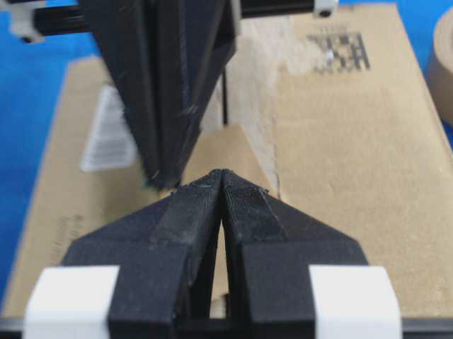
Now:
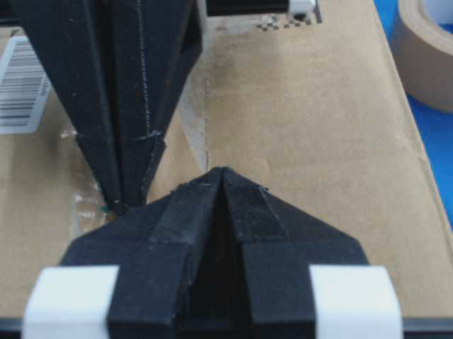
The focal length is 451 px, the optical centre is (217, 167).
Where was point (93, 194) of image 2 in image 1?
hidden
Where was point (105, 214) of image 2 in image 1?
hidden
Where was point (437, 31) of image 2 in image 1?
out of view
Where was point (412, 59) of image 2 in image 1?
[448, 93]
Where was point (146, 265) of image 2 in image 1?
on the gripper
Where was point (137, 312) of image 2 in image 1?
on the gripper
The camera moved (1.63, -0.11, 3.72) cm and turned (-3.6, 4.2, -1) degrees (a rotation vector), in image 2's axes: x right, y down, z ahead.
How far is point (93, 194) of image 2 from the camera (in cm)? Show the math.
In image 1: hidden, so can't triangulate
Estimated depth ≈ 14.1 cm
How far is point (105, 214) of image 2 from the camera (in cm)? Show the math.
In image 1: hidden, so can't triangulate
Estimated depth ≈ 13.7 cm
